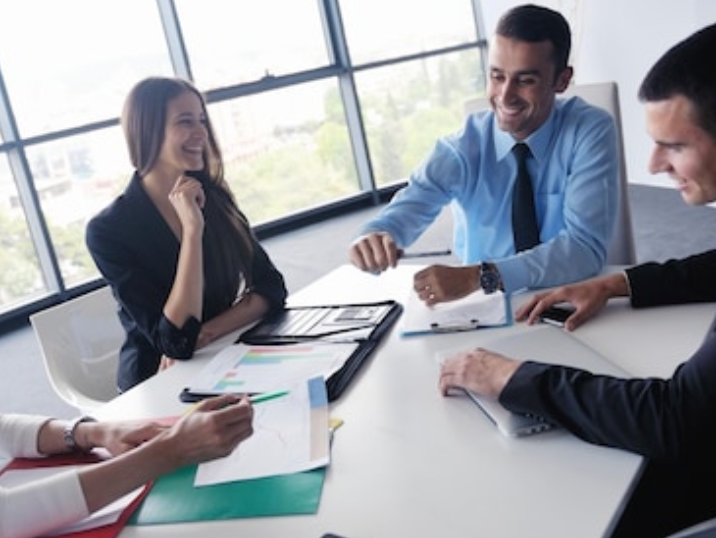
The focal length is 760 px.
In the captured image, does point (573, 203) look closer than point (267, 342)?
No

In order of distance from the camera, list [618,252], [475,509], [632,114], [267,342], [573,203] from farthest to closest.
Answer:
[632,114] → [618,252] → [573,203] → [267,342] → [475,509]

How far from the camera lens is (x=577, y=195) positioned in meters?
2.16

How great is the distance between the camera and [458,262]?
2.59 m

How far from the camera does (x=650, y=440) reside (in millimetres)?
1132

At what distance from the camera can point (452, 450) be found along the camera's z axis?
1.21 m

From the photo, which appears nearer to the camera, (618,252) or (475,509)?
(475,509)

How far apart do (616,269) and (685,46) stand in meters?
0.77

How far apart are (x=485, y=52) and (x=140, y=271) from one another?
18.7 ft

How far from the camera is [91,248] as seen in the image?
79.8 inches

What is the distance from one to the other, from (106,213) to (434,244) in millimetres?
1280

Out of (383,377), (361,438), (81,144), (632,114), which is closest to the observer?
(361,438)

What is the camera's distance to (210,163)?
7.71 feet

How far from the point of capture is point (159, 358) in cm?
207

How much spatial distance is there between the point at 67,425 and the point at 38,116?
388 centimetres

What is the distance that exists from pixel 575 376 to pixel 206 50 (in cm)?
492

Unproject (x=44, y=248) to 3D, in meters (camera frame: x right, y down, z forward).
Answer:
(-2.08, -0.14, 4.82)

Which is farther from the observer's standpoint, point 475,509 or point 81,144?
point 81,144

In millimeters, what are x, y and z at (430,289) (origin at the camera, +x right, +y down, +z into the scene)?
(166, 49, 1813)

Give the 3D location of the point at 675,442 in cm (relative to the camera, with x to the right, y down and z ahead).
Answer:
(44, 24, 112)

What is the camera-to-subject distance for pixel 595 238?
206 centimetres

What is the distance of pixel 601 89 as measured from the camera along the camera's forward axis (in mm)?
2584

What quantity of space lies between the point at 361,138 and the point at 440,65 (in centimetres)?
106
